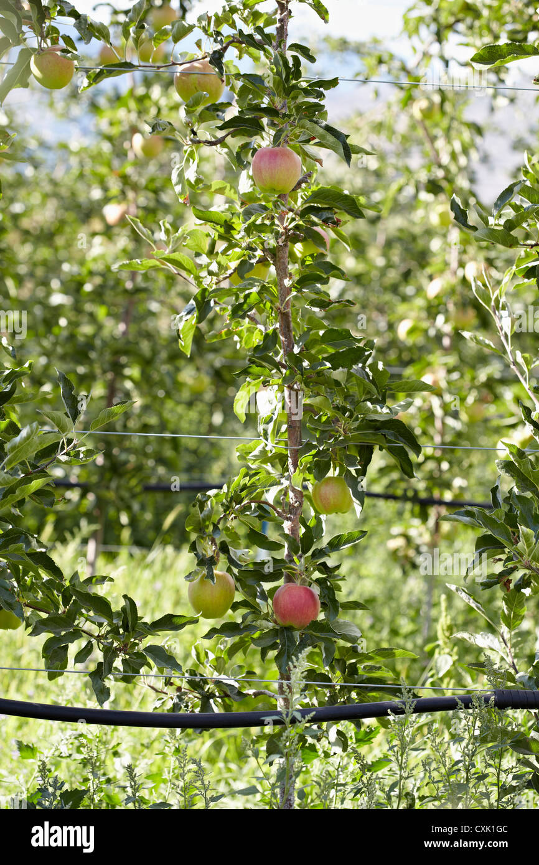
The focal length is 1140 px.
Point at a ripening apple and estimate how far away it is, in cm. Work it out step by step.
Position in the image: (276, 170)
Endpoints: (252, 164), (300, 174)
Apparent size = √((300 − 252)² + (174 − 164)²) = 49 px
Physical size ≈ 7.4 cm
Depth = focal length × physical size / apparent size = 1140 × 7.4 / 49 = 172.2 cm
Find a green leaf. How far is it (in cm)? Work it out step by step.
Position in the image: (336, 201)
Endpoints: (312, 192), (363, 213)
Apparent size = √((363 − 312)² + (213 − 192)²) = 55 px
Physical size ≈ 8.4 cm
Depth = focal length × physical size / apparent size = 1140 × 8.4 / 55 = 174.1 cm
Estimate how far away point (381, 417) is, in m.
1.701
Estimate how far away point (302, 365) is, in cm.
171.4
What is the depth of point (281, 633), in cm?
173.3
